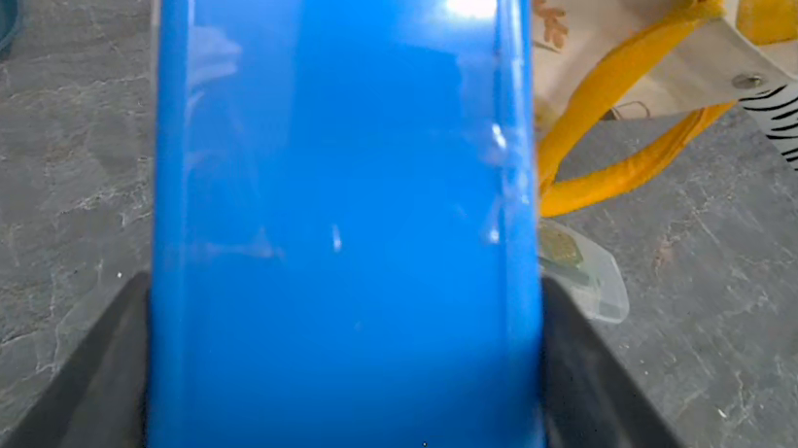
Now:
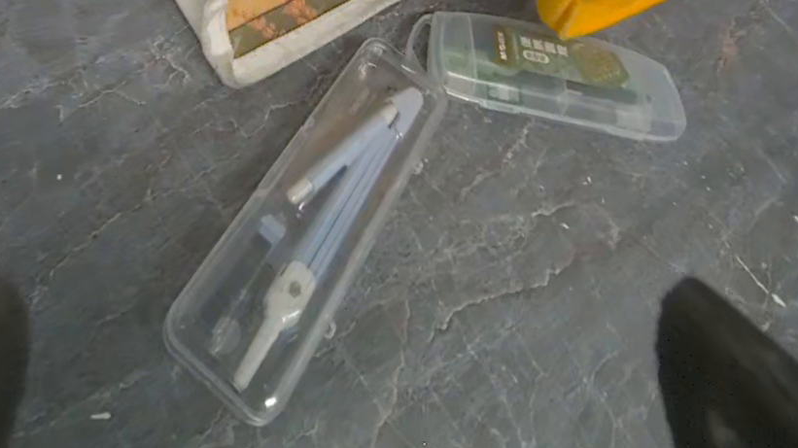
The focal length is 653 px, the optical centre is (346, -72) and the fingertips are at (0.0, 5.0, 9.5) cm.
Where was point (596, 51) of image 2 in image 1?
[557, 233]
